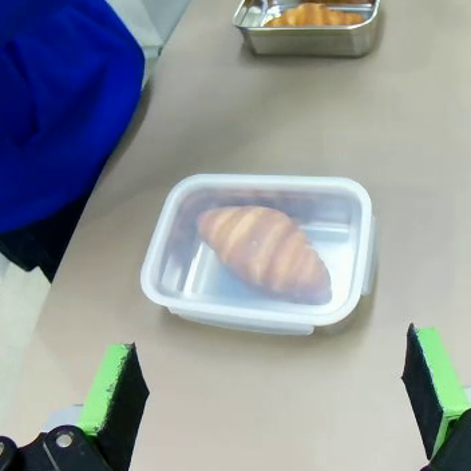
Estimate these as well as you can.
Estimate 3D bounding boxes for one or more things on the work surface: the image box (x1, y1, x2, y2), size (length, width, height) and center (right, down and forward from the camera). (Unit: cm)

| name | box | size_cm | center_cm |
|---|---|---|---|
| clear plastic food container | [140, 175, 375, 335] | [19.1, 13.2, 6.1] | [2.6, 2.2, 42.7] |

